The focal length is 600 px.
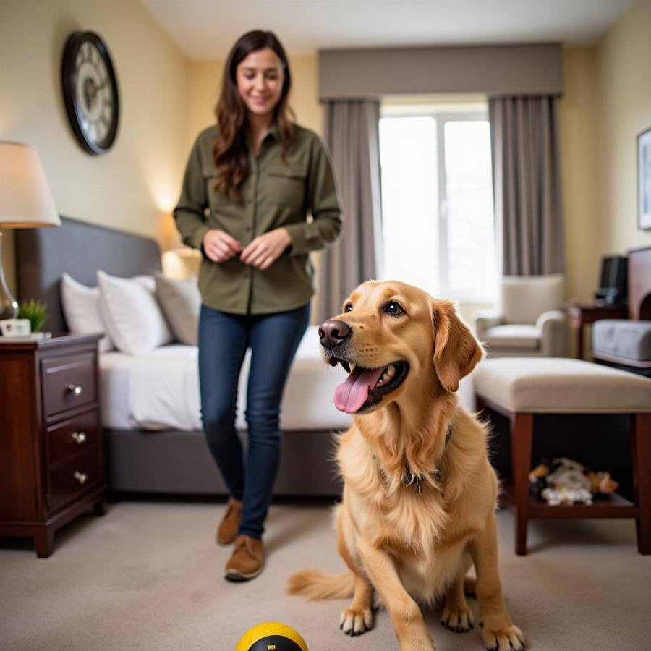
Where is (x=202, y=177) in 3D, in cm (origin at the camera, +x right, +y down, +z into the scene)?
(-43, -52, 214)

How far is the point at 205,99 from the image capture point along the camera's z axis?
19.4ft

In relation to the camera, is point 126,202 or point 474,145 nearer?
point 126,202

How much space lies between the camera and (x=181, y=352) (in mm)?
2654

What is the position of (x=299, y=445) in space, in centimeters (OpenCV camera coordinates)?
(-10, 48, 243)

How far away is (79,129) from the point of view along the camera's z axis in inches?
131

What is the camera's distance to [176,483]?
2.48 meters

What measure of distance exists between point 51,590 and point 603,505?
173cm

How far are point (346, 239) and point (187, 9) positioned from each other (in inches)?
92.7

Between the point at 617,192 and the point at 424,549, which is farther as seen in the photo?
the point at 617,192

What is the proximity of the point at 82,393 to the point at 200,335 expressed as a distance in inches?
23.5

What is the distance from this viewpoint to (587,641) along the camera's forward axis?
1.43m

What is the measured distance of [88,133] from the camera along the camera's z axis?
3459 mm

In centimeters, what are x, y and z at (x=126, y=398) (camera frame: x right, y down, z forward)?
(-82, 30, 250)

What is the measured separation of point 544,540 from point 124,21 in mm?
4131

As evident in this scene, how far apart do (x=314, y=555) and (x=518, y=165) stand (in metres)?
4.79

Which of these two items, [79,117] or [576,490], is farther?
[79,117]

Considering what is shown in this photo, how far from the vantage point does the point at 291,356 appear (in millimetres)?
2002

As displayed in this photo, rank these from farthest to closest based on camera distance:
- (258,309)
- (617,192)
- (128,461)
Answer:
(617,192), (128,461), (258,309)

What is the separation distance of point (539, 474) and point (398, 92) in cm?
441

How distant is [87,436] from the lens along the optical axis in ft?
7.58

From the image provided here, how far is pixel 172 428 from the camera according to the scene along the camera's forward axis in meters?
2.47

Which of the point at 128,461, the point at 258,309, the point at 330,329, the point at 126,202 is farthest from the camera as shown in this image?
the point at 126,202
